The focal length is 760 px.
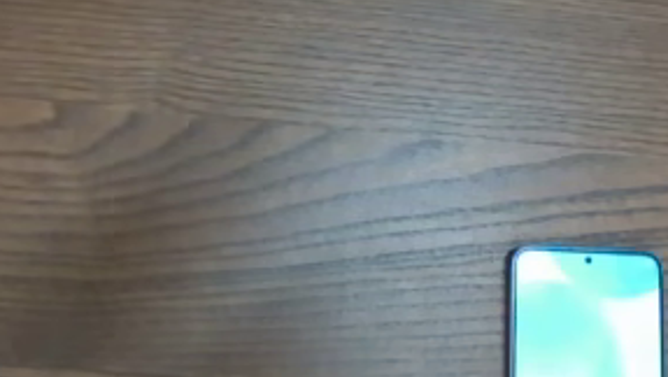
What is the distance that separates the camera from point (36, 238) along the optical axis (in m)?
0.350

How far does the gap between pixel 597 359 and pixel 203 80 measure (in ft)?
0.753

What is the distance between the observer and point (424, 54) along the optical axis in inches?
14.83

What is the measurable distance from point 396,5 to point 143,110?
136mm

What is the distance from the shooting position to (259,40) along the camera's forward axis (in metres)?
0.370

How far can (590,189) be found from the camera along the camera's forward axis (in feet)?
1.236

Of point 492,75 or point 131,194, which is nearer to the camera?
point 131,194

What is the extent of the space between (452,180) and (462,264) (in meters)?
0.041

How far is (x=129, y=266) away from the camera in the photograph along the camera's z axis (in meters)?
0.352

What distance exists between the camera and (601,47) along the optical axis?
38.6 centimetres

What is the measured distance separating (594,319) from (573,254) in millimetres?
32

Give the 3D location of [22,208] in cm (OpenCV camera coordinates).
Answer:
(-14.4, 0.9, 35.1)

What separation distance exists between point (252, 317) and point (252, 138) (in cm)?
8.4

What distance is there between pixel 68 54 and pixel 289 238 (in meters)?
0.138

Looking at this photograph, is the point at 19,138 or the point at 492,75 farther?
the point at 492,75

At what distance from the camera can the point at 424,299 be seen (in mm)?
363

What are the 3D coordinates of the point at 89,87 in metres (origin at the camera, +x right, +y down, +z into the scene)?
(-0.117, -0.049, 0.360)

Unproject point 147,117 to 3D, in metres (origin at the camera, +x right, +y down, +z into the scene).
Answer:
(-0.089, -0.034, 0.361)

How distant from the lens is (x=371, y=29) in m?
0.376

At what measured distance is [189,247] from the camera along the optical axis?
35.6 centimetres
